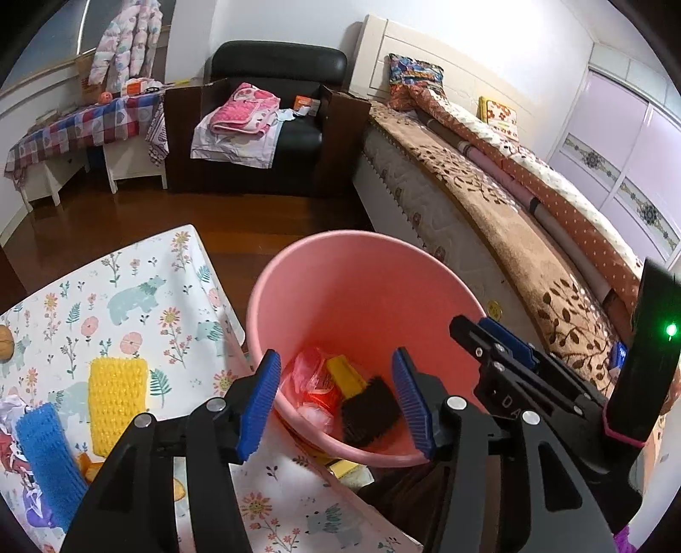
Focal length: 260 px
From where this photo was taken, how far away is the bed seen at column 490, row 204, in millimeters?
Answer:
532 mm
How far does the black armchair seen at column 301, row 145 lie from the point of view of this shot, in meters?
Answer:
0.997 m
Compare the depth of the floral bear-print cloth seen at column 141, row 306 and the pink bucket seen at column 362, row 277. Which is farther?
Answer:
the pink bucket
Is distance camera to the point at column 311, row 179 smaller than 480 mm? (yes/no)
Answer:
no
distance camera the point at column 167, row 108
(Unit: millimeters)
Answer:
732 mm
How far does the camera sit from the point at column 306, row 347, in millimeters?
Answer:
378 mm
